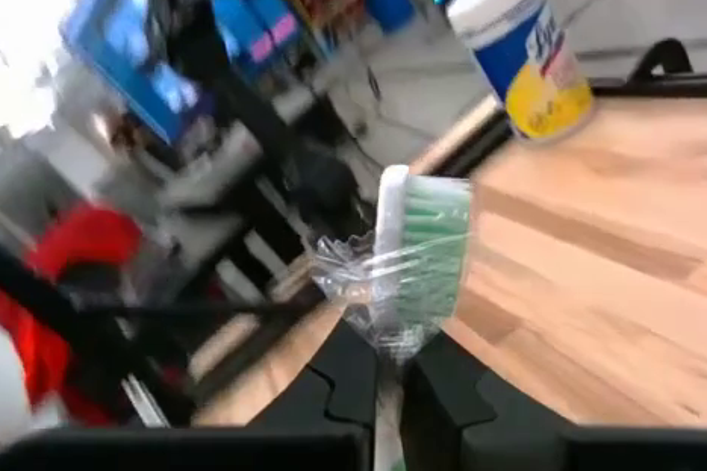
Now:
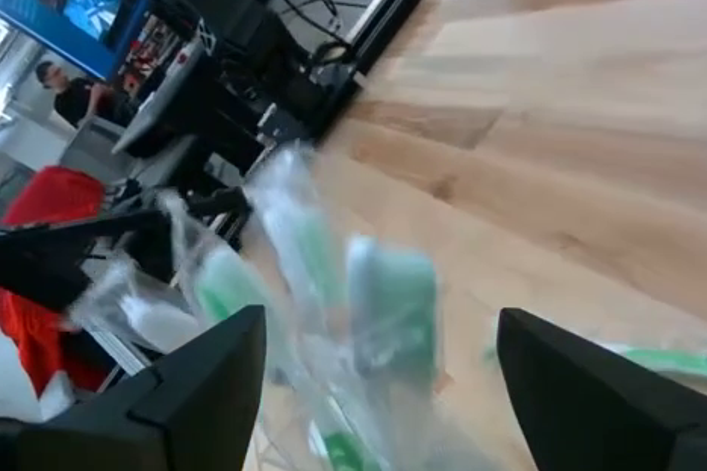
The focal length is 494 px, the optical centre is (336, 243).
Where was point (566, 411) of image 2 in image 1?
on the gripper
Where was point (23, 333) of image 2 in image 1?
[35, 356]
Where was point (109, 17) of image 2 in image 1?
[189, 102]
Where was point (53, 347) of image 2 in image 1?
[57, 373]
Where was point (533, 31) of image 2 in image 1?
[557, 259]
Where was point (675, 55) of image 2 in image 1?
[654, 336]
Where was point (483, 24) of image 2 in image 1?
[518, 231]
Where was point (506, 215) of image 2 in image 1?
hidden
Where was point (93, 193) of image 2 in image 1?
[130, 234]
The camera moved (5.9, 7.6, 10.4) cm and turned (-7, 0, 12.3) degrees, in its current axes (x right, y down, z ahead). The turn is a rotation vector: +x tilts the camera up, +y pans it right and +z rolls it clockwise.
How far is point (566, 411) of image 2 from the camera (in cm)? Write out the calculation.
In image 1: it moves with the camera, so can't triangulate
Depth by eye ≈ 7.9 cm
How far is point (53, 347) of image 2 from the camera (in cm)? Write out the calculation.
In image 1: (57, 373)
Lens distortion: small
Without the rotation = (57, 373) rotated by (7, 0, -12.3) degrees = (92, 365)
Disparity in x = 92 - 53 = 39 px
Pixels from centre = 92 - 336 = -244 px
Depth = (focal length · move right - pixels from centre · move ahead) / disparity = (494 · 5.9 - (-244) · 10.4) / 39 = (2914.6 - (-2537.6)) / 39 = 5452.2 / 39 = 139.8 cm
